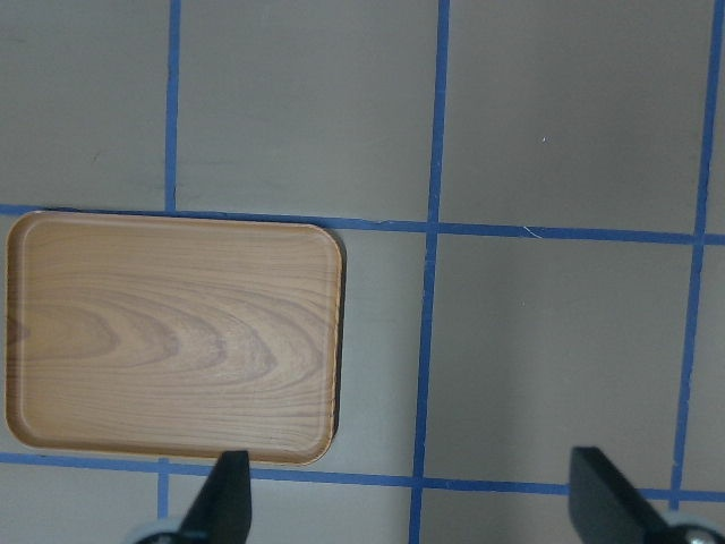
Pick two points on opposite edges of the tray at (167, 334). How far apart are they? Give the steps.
True size ≈ 22.5 cm
Edges: (166, 454), (177, 219)
Apparent size = √((177 - 166)² + (454 - 219)²) = 235 px
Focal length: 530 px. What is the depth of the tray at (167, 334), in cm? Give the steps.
Distance = focal length × true size / apparent size = 530 × 22.5 / 235 = 50.7 cm
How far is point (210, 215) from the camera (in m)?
0.49
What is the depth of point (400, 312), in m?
0.49
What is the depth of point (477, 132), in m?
0.48
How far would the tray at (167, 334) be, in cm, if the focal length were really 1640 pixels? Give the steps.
Distance = focal length × true size / apparent size = 1640 × 22.5 / 235 = 157.0 cm
